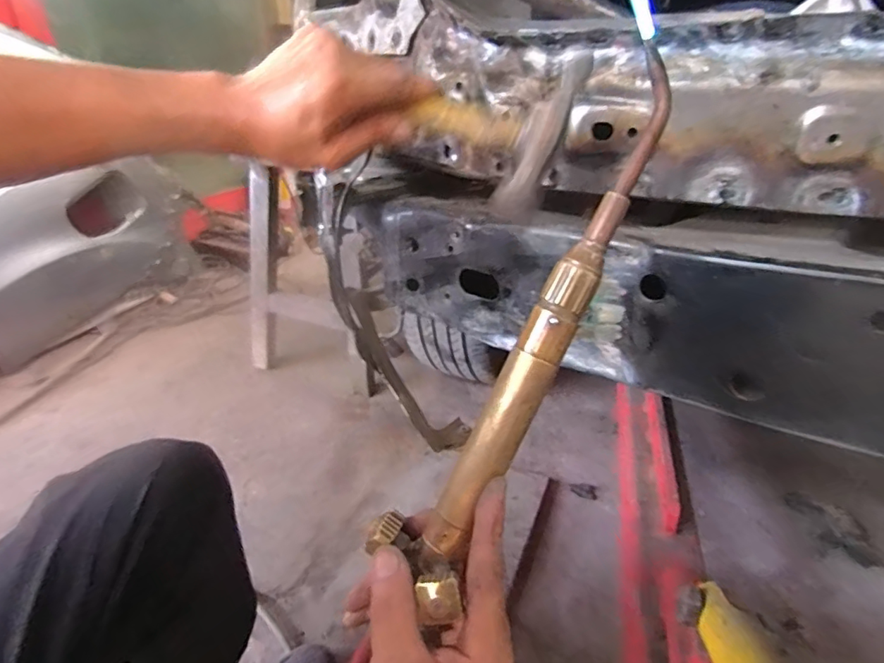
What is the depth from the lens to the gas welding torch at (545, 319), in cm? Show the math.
Edges: (653, 37), (415, 608)
Real size across the line of sight ≈ 32.8 cm
Apparent size = sqrt((653 - 415)^2 + (608 - 37)^2) = 619 px
Focal length ≈ 510 px
Depth = focal length * real size / apparent size = 510 * 32.8 / 619 = 27.0 cm
